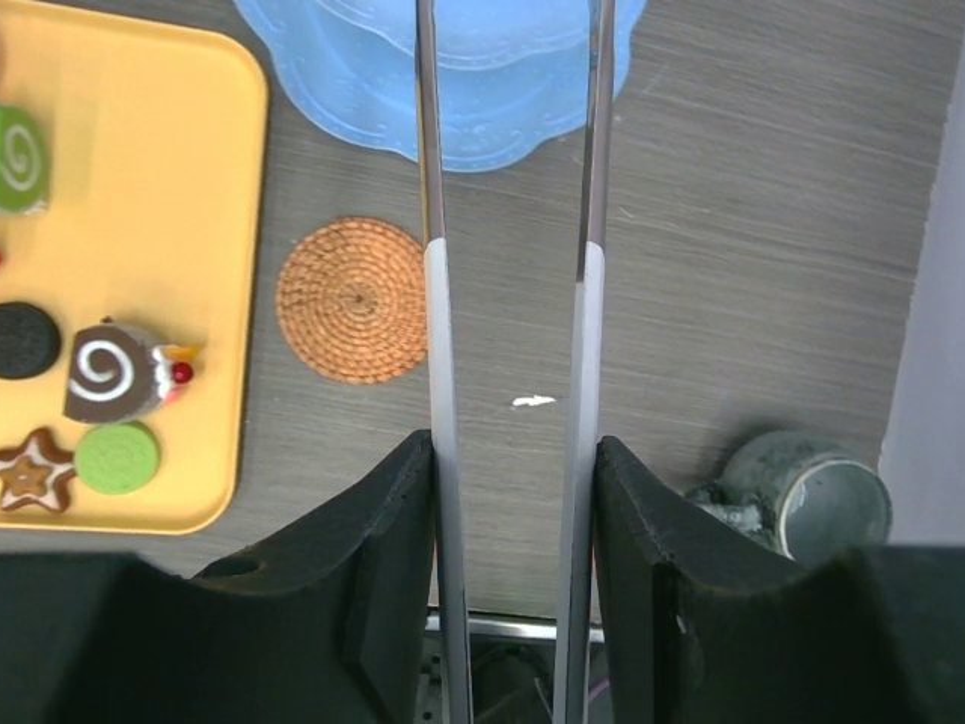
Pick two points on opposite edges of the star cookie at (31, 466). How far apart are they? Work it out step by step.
Real size: about 4.2 cm
Opposite edges: (24, 440), (44, 508)
Apparent size = sqrt((44 - 24)^2 + (508 - 440)^2) = 71 px
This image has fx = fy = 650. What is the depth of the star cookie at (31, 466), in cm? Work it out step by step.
Distance = focal length * real size / apparent size = 650 * 4.2 / 71 = 38.5 cm
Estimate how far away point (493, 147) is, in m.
0.423
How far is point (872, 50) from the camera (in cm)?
48.1
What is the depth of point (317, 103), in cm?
40.0
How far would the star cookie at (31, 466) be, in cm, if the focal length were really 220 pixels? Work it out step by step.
Distance = focal length * real size / apparent size = 220 * 4.2 / 71 = 13.0 cm
